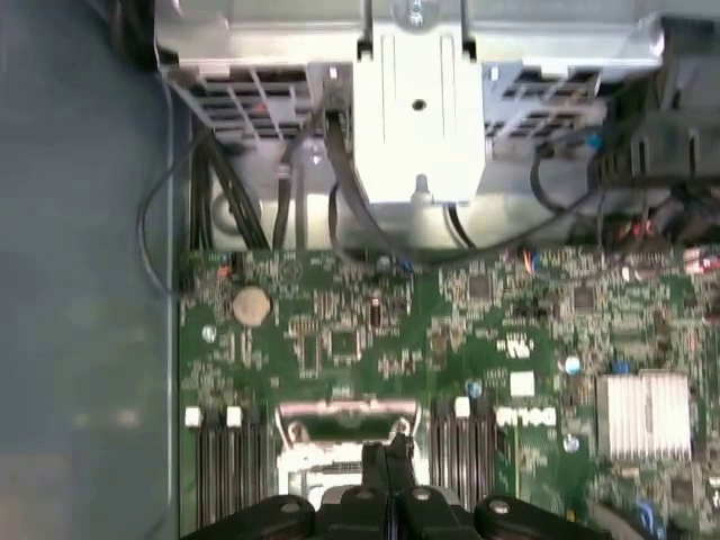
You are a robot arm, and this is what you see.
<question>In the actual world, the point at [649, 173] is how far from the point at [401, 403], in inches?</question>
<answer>Straight line: 6.2 in.</answer>
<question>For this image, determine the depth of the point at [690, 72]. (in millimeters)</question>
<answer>Depth: 170 mm.</answer>
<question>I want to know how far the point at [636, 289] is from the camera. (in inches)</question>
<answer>About 9.7 in from the camera.</answer>
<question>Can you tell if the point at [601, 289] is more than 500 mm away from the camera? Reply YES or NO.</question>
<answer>NO</answer>
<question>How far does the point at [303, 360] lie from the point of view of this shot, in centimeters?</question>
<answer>24.0 cm, roughly.</answer>
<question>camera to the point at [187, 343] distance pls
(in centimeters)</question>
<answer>Roughly 23.8 cm from the viewpoint.</answer>
